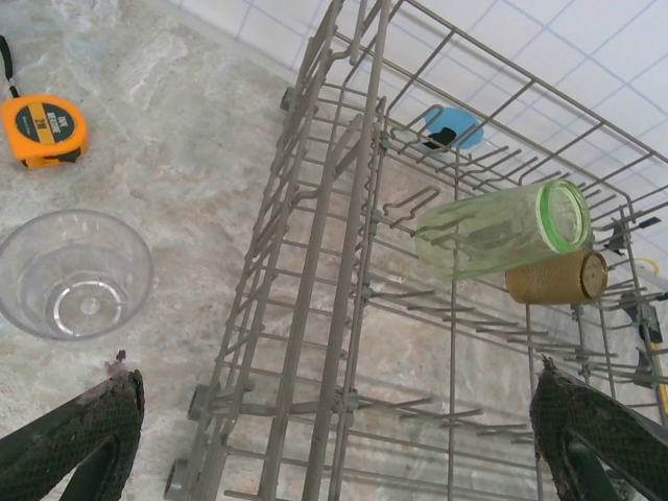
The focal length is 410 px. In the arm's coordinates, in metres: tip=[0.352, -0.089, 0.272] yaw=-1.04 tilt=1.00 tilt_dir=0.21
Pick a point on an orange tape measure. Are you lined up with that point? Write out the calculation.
Orange tape measure: pixel (45, 125)
Going straight down, the gripper lands at: (224, 420)
Gap right in the picture ≈ -0.147 m
Gap up in the picture ≈ 0.229 m
Picture right, in the arm's axes = (cos(yaw), sin(yaw)) = (cos(-1.04), sin(-1.04)) = (0.506, -0.862)
Picture up, in the arm's axes = (-sin(yaw), cos(yaw)) = (0.862, 0.506)
Move = gap right * picture right + gap up * picture up = -0.147 * (0.506, -0.862) + 0.229 * (0.862, 0.506) = (0.123, 0.243) m
Goal = tip + move = (0.352, -0.089) + (0.123, 0.243) = (0.475, 0.154) m
Length of the move = sqrt(0.123^2 + 0.243^2) = 0.272 m
Lined up (within 0.02 m)? 0.272 >= 0.02, so no
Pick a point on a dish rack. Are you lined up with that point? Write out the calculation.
Dish rack: pixel (370, 378)
Going straight down, the gripper lands at: (224, 420)
Gap right in the picture ≈ 0.167 m
Gap up in the picture ≈ 0.049 m
Picture right, in the arm's axes = (cos(yaw), sin(yaw)) = (cos(-1.04), sin(-1.04)) = (0.506, -0.862)
Picture up, in the arm's axes = (-sin(yaw), cos(yaw)) = (0.862, 0.506)
Move = gap right * picture right + gap up * picture up = 0.167 * (0.506, -0.862) + 0.049 * (0.862, 0.506) = (0.127, -0.119) m
Goal = tip + move = (0.352, -0.089) + (0.127, -0.119) = (0.479, -0.208) m
Length of the move = sqrt(0.127^2 + (-0.119)^2) = 0.174 m
Lined up (within 0.02 m)? 0.174 >= 0.02, so no
